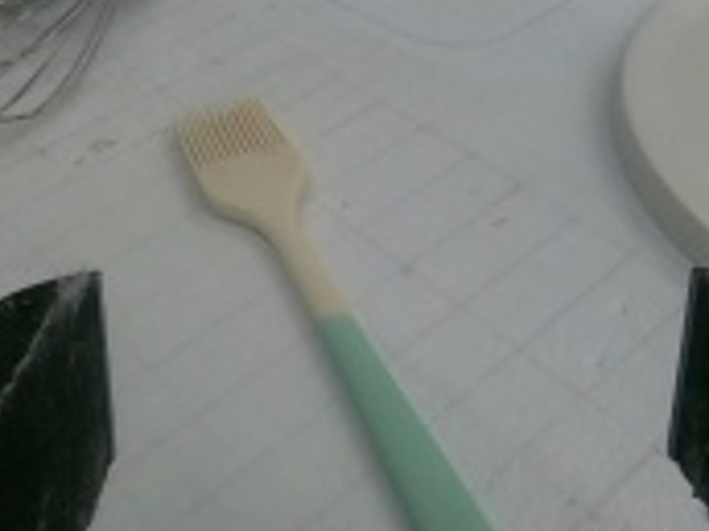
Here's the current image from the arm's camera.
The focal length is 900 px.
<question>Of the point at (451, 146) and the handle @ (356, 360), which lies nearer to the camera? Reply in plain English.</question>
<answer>The handle @ (356, 360).</answer>
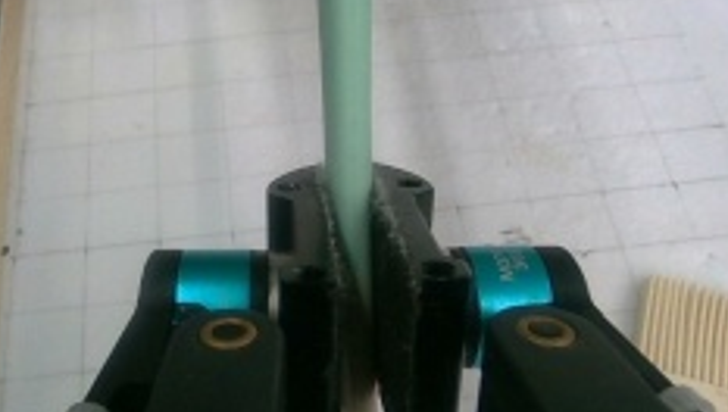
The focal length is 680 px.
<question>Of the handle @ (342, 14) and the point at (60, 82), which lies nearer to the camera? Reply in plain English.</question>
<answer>The handle @ (342, 14).</answer>
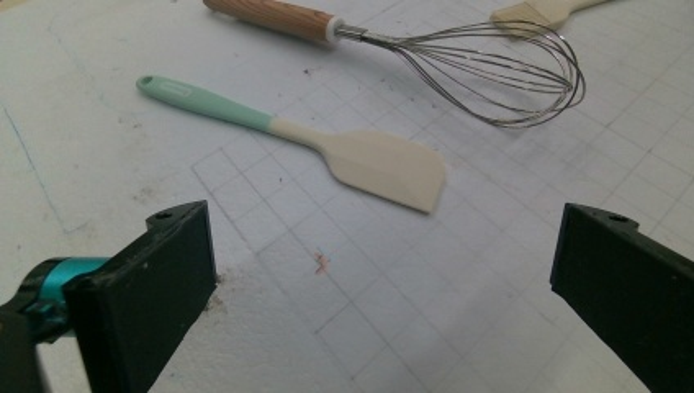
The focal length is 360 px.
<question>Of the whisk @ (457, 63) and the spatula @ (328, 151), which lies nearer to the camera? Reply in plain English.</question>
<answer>The spatula.</answer>
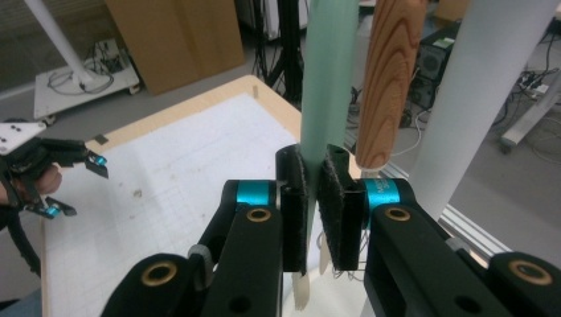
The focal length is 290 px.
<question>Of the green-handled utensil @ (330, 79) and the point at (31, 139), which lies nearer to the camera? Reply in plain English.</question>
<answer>The green-handled utensil @ (330, 79).</answer>
